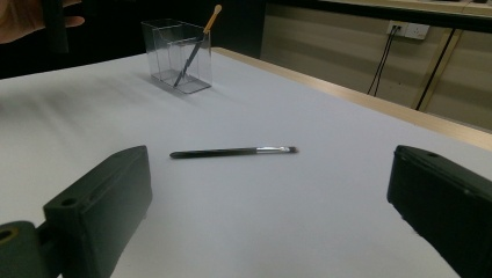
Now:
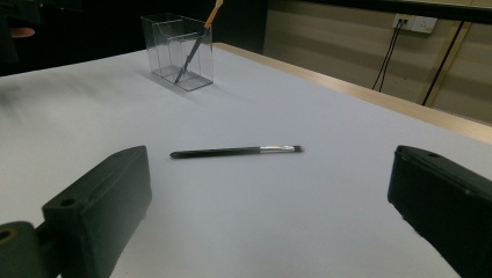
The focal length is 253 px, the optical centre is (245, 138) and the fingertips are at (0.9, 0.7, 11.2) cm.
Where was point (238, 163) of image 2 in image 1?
[236, 163]
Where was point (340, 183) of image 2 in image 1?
[335, 183]
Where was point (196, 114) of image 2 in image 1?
[195, 116]
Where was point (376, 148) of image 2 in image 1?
[372, 151]
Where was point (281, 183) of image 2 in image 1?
[278, 182]
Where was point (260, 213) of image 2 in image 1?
[257, 211]
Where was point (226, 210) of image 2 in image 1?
[225, 208]
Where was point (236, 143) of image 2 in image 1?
[233, 144]
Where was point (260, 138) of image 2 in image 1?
[257, 139]
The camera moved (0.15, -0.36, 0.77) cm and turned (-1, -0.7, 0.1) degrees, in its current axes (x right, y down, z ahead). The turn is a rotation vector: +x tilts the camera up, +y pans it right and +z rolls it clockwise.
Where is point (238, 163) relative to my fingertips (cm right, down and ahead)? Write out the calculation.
Match in image 1: (236, 163)
Lens distortion: small
Without the rotation = (236, 163) rotated by (1, 0.7, -0.1) degrees = (239, 159)
Parallax in y = 159 - 163 = -4 px, too small to triangulate
Depth by eye: about 27.9 cm
Right of the camera = (x - centre x) * depth / focal length = (238 - 245) * 27.9 / 253 = -0.8 cm
Down from the camera = (y - centre y) * depth / focal length = (163 - 138) * 27.9 / 253 = 2.8 cm
Offset = (right, down, depth) - fingertips = (-0.8, 2.8, 27.9) - (0.9, 0.7, 11.2) = (-1.7, 2.1, 16.7) cm
If I closed now, would that point be between the fingertips? no
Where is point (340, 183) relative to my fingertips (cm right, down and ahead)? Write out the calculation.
Match in image 1: (335, 183)
Lens distortion: small
Without the rotation = (335, 183) rotated by (1, 0.7, -0.1) degrees = (338, 178)
Parallax in y = 178 - 183 = -5 px, too small to triangulate
Depth by eye: about 25.5 cm
Right of the camera = (x - centre x) * depth / focal length = (340 - 245) * 25.5 / 253 = 9.6 cm
Down from the camera = (y - centre y) * depth / focal length = (183 - 138) * 25.5 / 253 = 4.5 cm
Offset = (right, down, depth) - fingertips = (9.6, 4.5, 25.5) - (0.9, 0.7, 11.2) = (8.7, 3.8, 14.3) cm
If I closed now, would that point be between the fingertips? no
